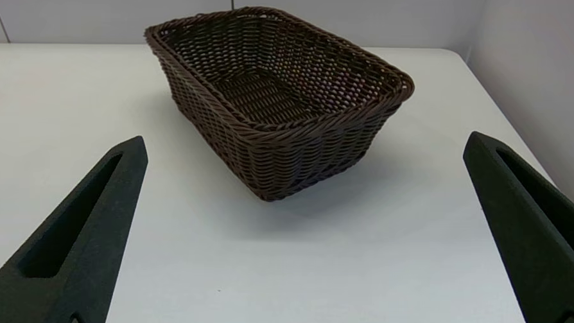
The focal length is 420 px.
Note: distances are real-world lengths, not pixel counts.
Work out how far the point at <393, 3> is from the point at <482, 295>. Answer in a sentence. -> My estimate is 47.5 cm.
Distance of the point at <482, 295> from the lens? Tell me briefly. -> Somewhere near 30.6 cm.
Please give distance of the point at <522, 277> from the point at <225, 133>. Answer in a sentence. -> It comes to 30.1 cm.
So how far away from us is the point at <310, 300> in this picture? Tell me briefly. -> Close to 30.0 cm.
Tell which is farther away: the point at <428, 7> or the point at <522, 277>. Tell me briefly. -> The point at <428, 7>, I'd say.
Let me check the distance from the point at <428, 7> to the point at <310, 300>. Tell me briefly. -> 52.0 cm or so.
